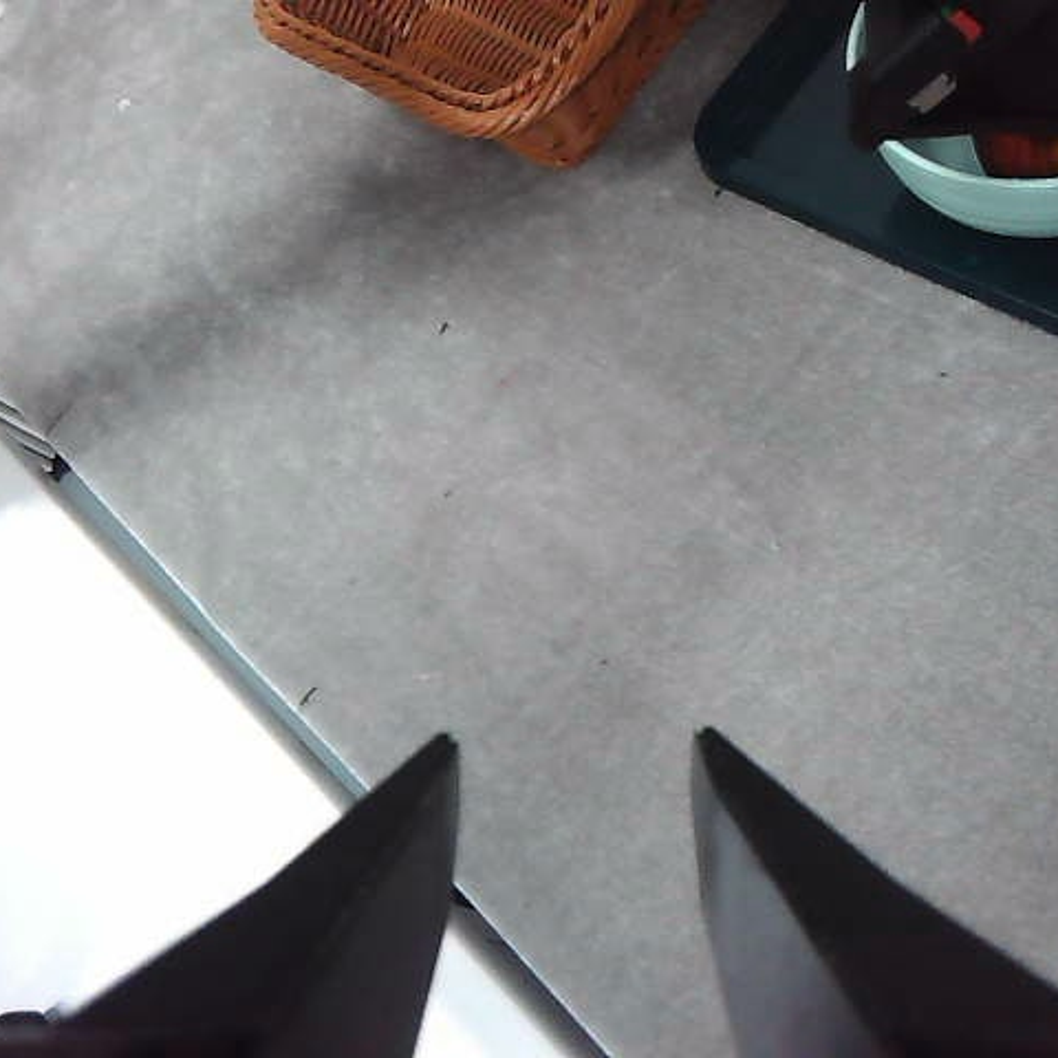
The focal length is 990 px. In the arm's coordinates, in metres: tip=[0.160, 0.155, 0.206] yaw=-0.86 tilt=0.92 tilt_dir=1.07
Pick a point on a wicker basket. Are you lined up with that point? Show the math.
Wicker basket: pixel (532, 76)
Where the gripper would land if it went straight down: (847, 914)
Gap right in the picture ≈ -0.065 m
Gap up in the picture ≈ 0.272 m
Picture right, in the arm's axes = (cos(yaw), sin(yaw)) = (cos(-0.86), sin(-0.86)) = (0.652, -0.758)
Picture up, in the arm's axes = (-sin(yaw), cos(yaw)) = (0.758, 0.652)
Move = gap right · picture right + gap up · picture up = -0.065 · (0.652, -0.758) + 0.272 · (0.758, 0.652) = (0.164, 0.227) m
Goal = tip + move = (0.160, 0.155) + (0.164, 0.227) = (0.324, 0.382) m
Length of the move = √(0.164² + 0.227²) = 0.280 m
Lined up (within 0.02 m)? 0.280 ≥ 0.02, so no
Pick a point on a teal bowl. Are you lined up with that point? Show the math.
Teal bowl: pixel (942, 170)
Where the gripper would land if it went straight down: (847, 914)
Gap right in the picture ≈ 0.059 m
Gap up in the picture ≈ 0.185 m
Picture right, in the arm's axes = (cos(yaw), sin(yaw)) = (cos(-0.86), sin(-0.86)) = (0.652, -0.758)
Picture up, in the arm's axes = (-sin(yaw), cos(yaw)) = (0.758, 0.652)
Move = gap right · picture right + gap up · picture up = 0.059 · (0.652, -0.758) + 0.185 · (0.758, 0.652) = (0.179, 0.076) m
Goal = tip + move = (0.160, 0.155) + (0.179, 0.076) = (0.339, 0.231) m
Length of the move = √(0.179² + 0.076²) = 0.194 m
Lined up (within 0.02 m)? 0.194 ≥ 0.02, so no
